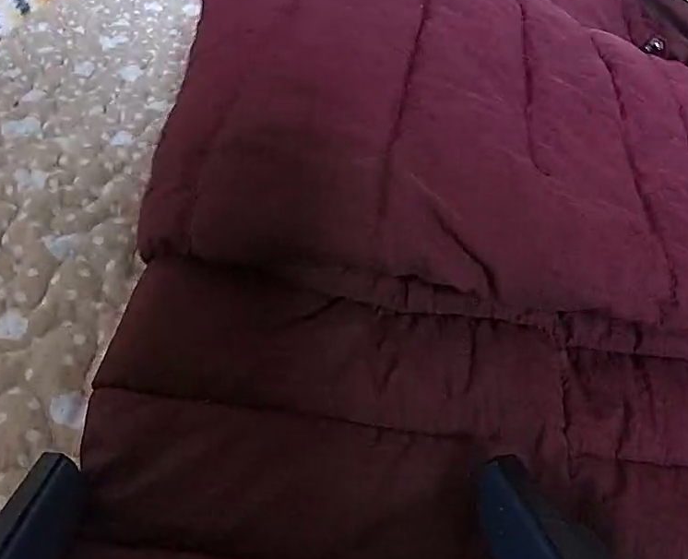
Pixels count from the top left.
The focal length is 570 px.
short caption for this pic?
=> Maroon puffer jacket on a beige patterned quilt
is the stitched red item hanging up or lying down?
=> lying down
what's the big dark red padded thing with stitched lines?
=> It looks like a quilted puffer jacket.
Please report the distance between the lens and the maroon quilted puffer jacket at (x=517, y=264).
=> 0.133 m.
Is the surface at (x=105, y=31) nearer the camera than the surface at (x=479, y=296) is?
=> No.
